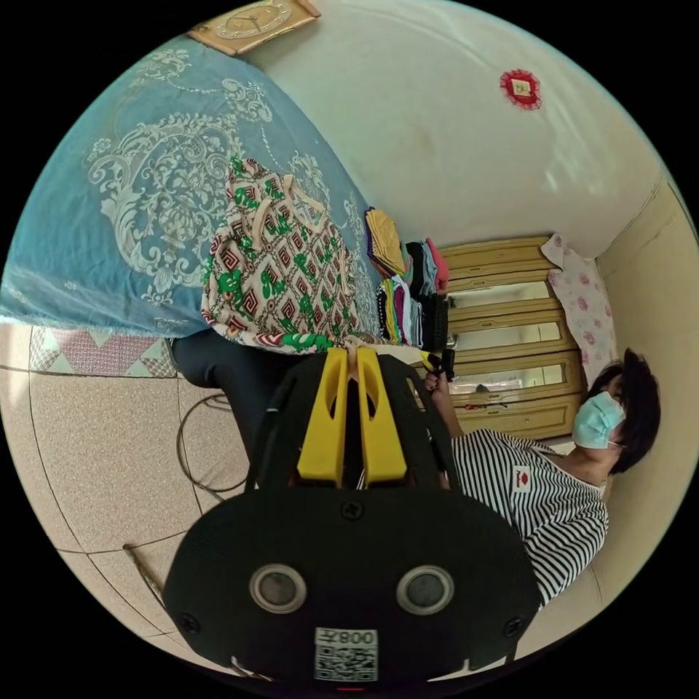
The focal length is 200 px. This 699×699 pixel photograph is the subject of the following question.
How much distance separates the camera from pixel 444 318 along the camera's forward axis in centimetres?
175.6

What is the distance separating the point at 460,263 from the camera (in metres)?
2.126

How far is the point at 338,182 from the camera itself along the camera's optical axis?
1029 mm

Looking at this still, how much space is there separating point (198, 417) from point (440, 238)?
9.271 feet

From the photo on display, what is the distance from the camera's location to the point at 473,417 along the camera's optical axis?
2.057 m

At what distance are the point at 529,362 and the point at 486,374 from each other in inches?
22.15

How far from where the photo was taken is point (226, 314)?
390 millimetres

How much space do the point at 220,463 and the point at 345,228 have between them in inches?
61.13

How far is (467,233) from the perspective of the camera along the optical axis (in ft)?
6.337

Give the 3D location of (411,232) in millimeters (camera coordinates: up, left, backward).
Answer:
(1384, -676, -2002)

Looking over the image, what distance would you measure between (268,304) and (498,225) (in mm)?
2615

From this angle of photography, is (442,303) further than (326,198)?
Yes

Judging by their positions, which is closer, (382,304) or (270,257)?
(270,257)

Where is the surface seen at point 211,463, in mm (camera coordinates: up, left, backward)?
(-600, 780, -892)

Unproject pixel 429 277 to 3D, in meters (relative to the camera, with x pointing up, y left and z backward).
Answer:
(0.756, -0.766, -1.813)

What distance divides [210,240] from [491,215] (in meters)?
2.503

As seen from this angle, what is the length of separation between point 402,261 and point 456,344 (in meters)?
1.173

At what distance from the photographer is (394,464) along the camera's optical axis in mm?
64

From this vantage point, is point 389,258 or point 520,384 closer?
point 389,258

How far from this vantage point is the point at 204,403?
925 millimetres

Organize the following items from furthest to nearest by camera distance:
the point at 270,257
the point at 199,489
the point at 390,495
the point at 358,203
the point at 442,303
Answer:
the point at 442,303 > the point at 358,203 > the point at 199,489 > the point at 270,257 > the point at 390,495

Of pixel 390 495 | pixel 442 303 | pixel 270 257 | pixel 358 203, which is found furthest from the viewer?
pixel 442 303

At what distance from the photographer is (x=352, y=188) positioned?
1.242 meters
